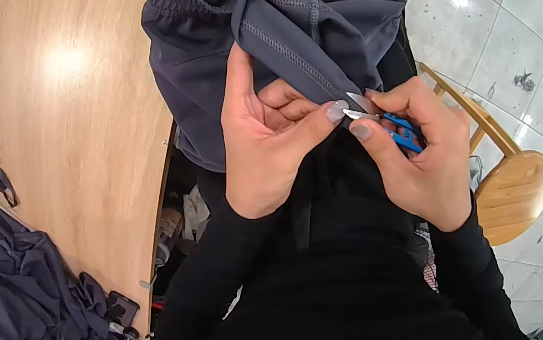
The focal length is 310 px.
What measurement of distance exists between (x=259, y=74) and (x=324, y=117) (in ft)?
0.230

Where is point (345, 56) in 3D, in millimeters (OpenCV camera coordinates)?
(69, -103, 264)

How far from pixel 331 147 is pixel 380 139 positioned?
189mm

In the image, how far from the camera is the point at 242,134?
253 millimetres

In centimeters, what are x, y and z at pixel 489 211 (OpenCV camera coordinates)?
(53.1, 11.9, 61.8)

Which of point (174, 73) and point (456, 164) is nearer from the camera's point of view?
point (456, 164)

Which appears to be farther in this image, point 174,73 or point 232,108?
point 174,73

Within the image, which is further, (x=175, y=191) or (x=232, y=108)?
(x=175, y=191)

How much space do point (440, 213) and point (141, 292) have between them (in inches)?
23.59

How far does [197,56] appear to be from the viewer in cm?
29.6

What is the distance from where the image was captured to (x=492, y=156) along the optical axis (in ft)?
4.372

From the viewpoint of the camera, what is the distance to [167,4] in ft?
0.828

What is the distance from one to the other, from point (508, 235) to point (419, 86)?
0.745 m

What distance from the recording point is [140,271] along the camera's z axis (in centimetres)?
55.3

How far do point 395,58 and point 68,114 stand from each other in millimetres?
472

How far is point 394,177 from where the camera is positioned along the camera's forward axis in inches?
9.11

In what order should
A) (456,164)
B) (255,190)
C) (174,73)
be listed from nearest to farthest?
(456,164) < (255,190) < (174,73)

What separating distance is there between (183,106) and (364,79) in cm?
20.2

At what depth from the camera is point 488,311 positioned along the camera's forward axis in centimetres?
30.0

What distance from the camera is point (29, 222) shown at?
1.757 feet

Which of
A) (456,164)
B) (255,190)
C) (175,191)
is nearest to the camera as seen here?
(456,164)

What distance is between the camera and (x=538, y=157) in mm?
559

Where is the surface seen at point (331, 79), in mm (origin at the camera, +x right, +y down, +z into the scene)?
(46, -69, 227)
